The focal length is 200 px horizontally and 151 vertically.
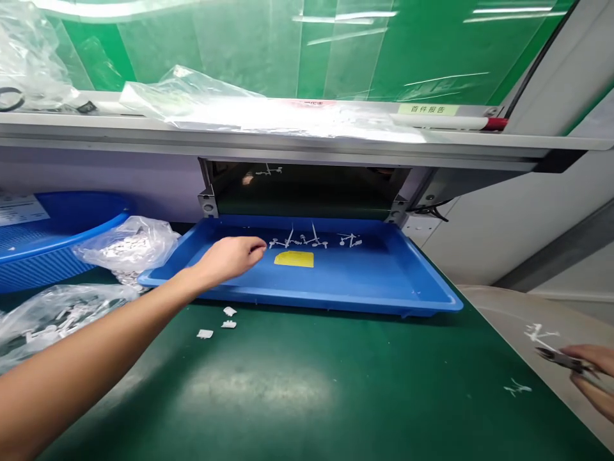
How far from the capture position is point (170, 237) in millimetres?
382

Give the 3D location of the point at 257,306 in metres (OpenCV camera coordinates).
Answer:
(-0.096, 0.193, 0.381)

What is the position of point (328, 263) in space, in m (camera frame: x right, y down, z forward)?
(0.052, 0.112, 0.528)

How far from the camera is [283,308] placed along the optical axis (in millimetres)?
385

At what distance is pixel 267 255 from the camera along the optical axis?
527 millimetres

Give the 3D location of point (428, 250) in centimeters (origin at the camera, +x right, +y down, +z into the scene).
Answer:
(84.6, 18.9, 153.5)

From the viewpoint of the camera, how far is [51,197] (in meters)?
0.48

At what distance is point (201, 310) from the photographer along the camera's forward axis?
1.189ft

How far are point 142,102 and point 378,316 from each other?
550mm

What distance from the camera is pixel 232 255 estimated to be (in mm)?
293

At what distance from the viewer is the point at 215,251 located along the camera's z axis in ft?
0.98

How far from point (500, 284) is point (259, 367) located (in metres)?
1.23

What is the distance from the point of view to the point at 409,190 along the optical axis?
0.59m

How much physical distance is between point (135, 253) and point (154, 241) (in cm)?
8.5

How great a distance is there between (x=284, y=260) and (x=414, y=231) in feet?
1.26

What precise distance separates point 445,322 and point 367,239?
307 millimetres

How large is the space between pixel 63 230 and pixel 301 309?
76.4 cm

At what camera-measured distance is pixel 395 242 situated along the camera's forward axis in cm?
58.1
